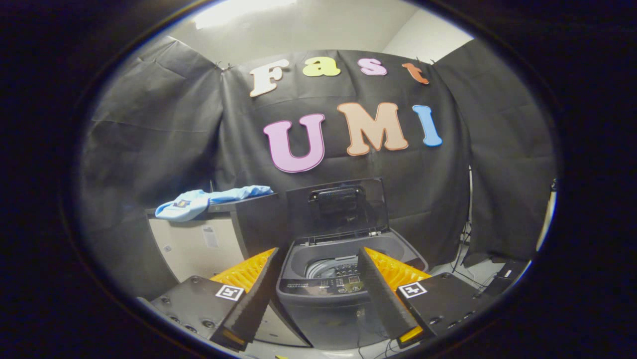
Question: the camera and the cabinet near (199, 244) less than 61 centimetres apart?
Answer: yep

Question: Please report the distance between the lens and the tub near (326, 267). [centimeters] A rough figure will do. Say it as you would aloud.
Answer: forty-eight centimetres

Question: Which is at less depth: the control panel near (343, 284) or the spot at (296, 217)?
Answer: the control panel near (343, 284)

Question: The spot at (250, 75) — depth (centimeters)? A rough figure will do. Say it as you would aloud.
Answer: seventy-one centimetres

